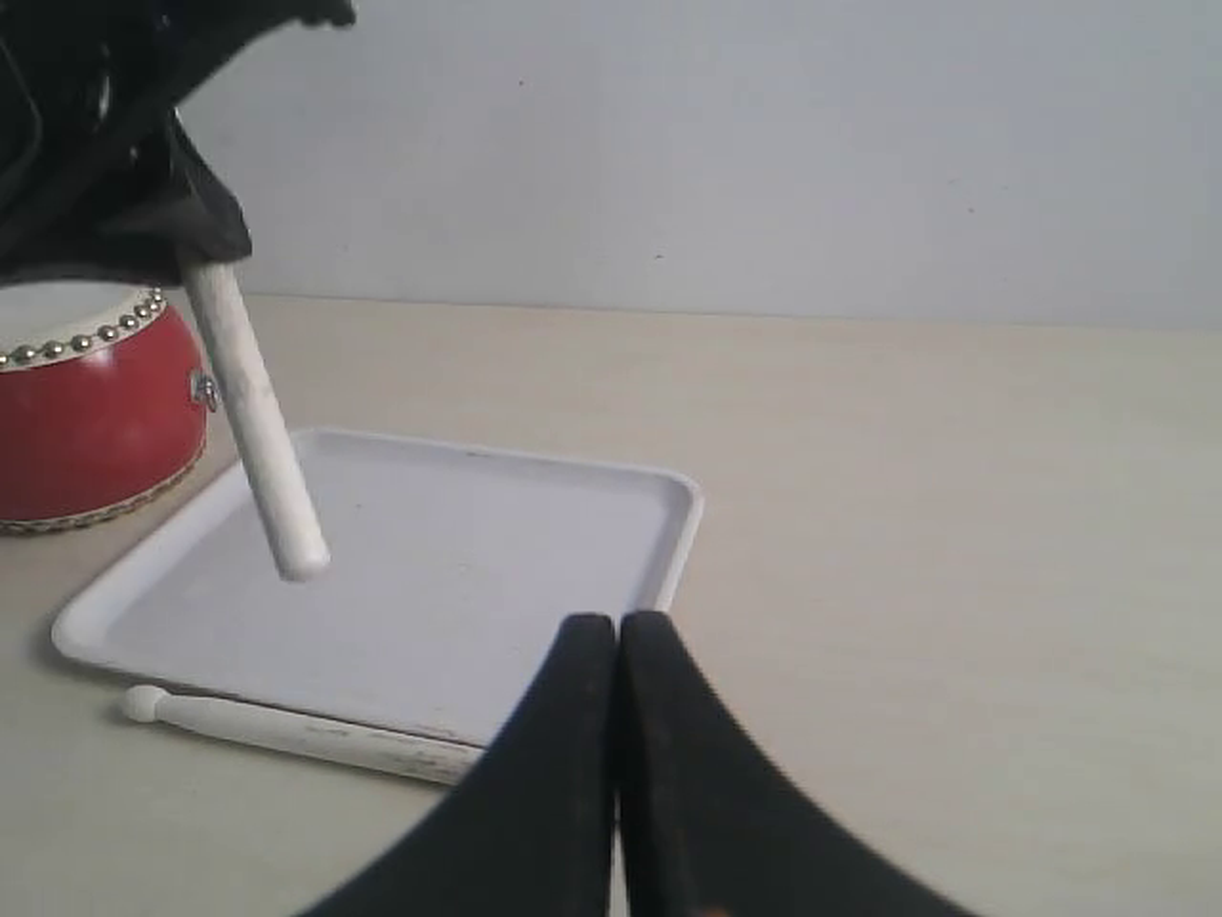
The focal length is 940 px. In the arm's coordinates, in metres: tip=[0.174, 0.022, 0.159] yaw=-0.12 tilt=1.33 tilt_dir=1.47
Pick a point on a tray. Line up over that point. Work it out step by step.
Tray: at (514, 574)
Going straight down, the gripper lands: below the image
Error right in the image ≈ -0.053 m
Error up in the image ≈ 0.239 m
Image right, in the arm's axes = (cos(yaw), sin(yaw)) = (cos(-0.12), sin(-0.12)) = (0.993, -0.120)
Image up, in the arm's axes = (-sin(yaw), cos(yaw)) = (0.120, 0.993)
Move = error right × image right + error up × image up = -0.053 × (0.993, -0.120) + 0.239 × (0.120, 0.993) = (-0.024, 0.244) m
Goal = tip + move = (0.174, 0.022) + (-0.024, 0.244) = (0.150, 0.266) m
Distance to move = √((-0.024)² + 0.244²) = 0.245 m
Already lined up (within 0.02 m)? 0.245 ≥ 0.02, so no
